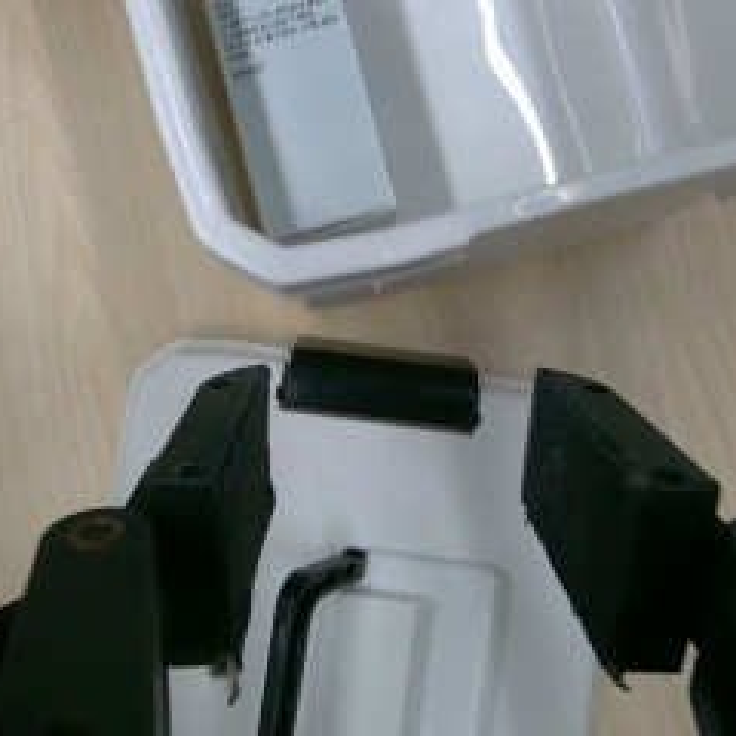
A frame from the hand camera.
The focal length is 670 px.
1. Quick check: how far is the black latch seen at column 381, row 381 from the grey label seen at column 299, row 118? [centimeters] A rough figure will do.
10 cm
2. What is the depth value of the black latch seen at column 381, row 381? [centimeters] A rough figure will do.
23 cm
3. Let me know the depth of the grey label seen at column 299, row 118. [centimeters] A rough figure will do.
17 cm
